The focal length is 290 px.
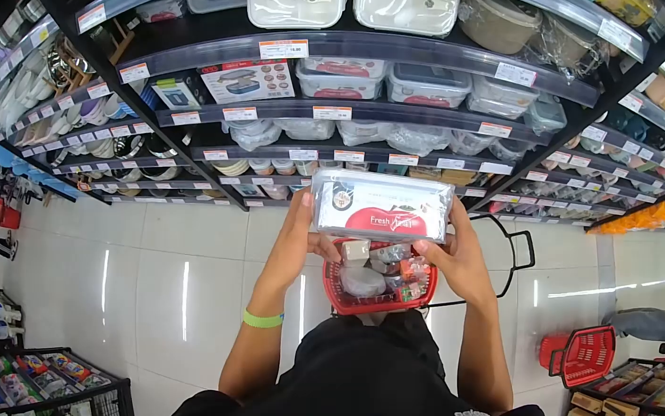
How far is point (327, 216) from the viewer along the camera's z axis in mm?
339

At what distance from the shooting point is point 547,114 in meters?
0.628

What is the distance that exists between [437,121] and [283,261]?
0.543 metres

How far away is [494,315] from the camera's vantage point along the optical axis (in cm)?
33.0

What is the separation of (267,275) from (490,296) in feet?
0.975

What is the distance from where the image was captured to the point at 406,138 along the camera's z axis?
2.664ft

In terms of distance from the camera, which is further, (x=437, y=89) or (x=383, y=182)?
(x=437, y=89)

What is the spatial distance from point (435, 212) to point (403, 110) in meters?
0.420

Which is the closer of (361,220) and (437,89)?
(361,220)

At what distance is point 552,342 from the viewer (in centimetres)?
127.0

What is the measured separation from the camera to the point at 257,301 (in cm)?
36.7

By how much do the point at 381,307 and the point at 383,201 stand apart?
978mm

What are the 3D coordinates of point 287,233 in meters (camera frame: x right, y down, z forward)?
(-0.058, 0.032, 0.373)

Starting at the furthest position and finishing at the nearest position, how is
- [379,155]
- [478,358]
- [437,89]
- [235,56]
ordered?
[379,155] > [437,89] > [235,56] > [478,358]

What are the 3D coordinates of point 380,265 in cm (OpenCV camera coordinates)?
(20.9, 25.4, 125.7)

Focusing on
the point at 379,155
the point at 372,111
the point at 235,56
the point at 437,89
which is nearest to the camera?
the point at 235,56

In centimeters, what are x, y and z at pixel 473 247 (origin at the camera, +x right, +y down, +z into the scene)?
(18.1, 5.0, 34.0)

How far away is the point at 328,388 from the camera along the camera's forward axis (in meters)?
0.363

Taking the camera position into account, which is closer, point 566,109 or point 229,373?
point 229,373

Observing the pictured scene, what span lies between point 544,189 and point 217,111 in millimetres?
1405

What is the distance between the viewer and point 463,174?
106.0 centimetres

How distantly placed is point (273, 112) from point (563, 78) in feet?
2.342

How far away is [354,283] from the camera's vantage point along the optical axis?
1.162m
